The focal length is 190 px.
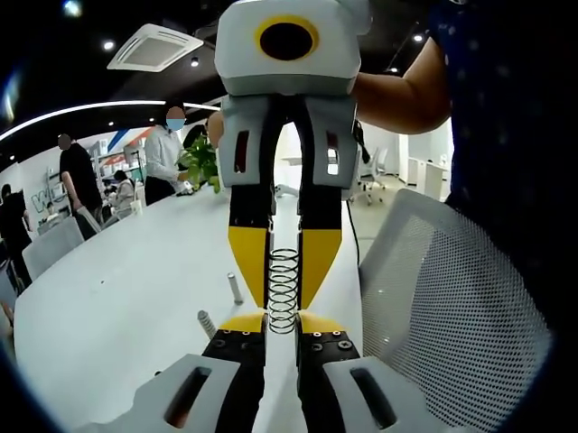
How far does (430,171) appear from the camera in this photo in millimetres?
2495

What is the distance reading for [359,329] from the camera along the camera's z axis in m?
0.213

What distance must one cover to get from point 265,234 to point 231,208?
23mm

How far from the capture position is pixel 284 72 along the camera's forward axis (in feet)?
0.262

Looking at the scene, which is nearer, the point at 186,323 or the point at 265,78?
the point at 265,78

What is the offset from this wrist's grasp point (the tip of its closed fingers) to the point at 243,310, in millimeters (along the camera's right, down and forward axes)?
(-69, 75, 151)

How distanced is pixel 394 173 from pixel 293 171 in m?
4.012

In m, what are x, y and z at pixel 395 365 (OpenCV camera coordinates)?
(0.128, 0.166, 0.149)

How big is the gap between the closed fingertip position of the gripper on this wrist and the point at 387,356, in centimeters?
16.8

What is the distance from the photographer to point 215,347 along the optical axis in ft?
0.203

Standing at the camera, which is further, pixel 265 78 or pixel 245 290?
pixel 245 290

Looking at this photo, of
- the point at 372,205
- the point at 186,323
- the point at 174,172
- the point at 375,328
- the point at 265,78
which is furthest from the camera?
the point at 372,205

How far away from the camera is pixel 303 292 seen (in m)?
0.099

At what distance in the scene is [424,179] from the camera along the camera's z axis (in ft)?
8.659

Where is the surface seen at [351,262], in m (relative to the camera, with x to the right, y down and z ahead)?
(0.130, 0.077, 0.355)

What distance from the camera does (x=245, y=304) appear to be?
279 mm

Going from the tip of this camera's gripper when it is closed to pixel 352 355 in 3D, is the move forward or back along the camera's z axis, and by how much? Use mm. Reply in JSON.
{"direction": "back", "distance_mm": 56}

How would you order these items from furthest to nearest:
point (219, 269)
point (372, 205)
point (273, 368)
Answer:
1. point (372, 205)
2. point (219, 269)
3. point (273, 368)

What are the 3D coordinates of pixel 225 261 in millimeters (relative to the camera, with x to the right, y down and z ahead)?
(-134, 82, 403)

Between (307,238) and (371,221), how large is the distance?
8.235 ft

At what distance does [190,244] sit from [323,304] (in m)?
0.398

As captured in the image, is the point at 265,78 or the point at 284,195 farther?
the point at 284,195

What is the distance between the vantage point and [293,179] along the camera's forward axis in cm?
123.3

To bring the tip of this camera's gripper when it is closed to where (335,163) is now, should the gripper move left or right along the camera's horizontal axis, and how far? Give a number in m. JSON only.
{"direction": "right", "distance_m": 0.024}

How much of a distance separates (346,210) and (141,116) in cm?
606.5

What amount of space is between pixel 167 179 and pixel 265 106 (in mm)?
1354

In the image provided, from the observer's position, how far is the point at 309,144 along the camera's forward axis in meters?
0.103
